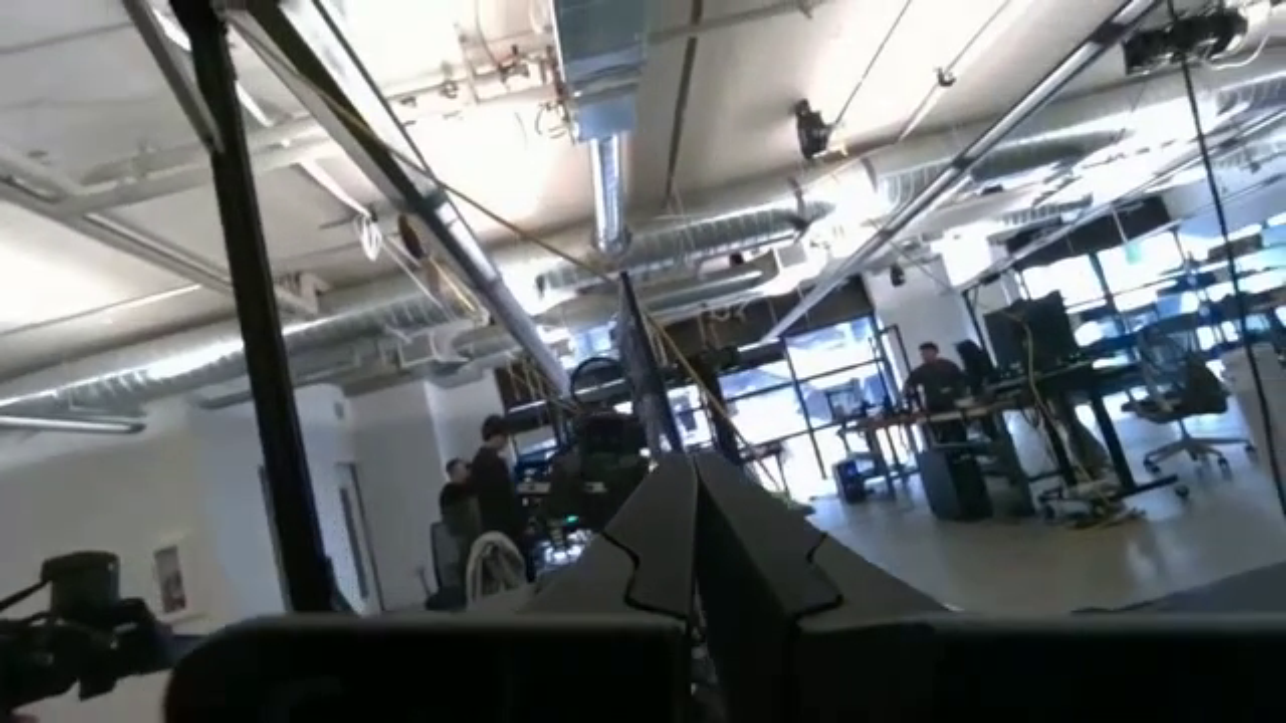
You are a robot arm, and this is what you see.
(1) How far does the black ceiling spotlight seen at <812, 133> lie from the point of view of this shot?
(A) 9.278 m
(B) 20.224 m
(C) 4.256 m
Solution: C
